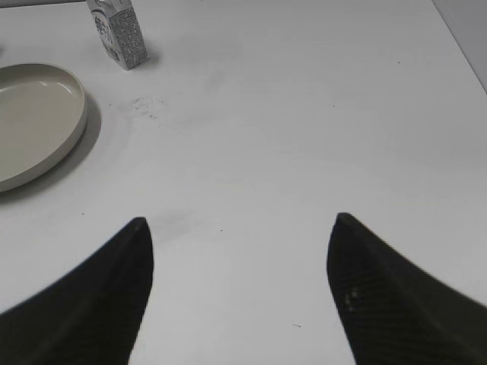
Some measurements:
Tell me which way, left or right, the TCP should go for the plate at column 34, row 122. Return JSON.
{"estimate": "left"}
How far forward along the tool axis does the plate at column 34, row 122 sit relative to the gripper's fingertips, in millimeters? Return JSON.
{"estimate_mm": 356}
